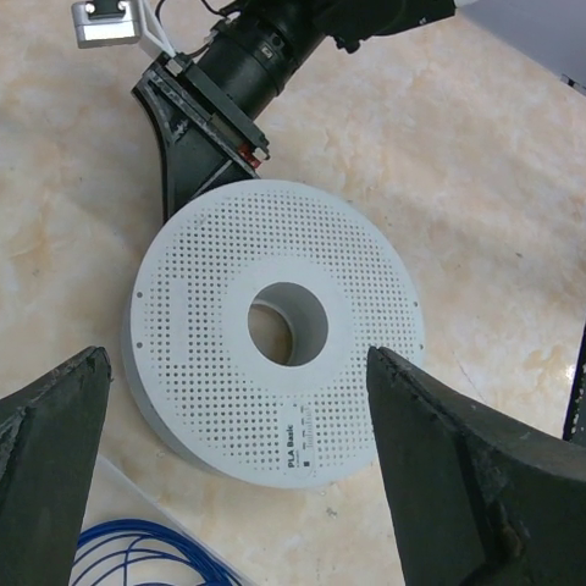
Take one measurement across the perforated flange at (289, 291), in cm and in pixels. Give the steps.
Actual size ≈ 20.2 cm
Edge pixels: (223, 472), (325, 193)
Size in the image = √((325 − 223)² + (472 − 193)²) = 297 px
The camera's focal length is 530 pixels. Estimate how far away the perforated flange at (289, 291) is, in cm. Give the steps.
Distance = focal length × actual size ÷ size in the image = 530 × 20.2 ÷ 297 = 36.0 cm
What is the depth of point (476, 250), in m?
0.503
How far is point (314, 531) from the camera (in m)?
0.368
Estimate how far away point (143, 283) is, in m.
0.330
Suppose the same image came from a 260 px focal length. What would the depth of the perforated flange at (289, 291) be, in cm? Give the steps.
Distance = focal length × actual size ÷ size in the image = 260 × 20.2 ÷ 297 = 17.7 cm
